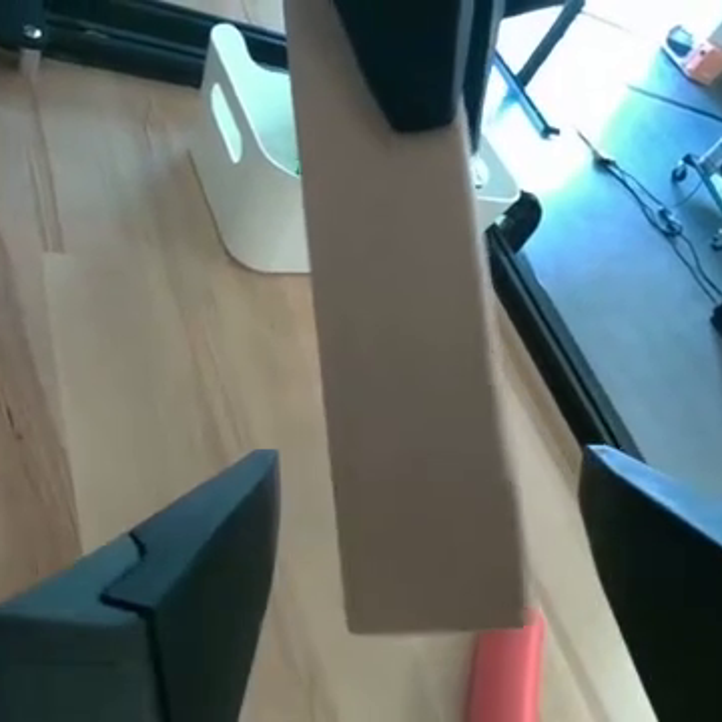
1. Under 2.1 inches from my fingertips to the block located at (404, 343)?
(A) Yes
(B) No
A
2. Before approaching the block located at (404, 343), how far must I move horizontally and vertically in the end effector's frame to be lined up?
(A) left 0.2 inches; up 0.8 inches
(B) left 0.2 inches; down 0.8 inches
A
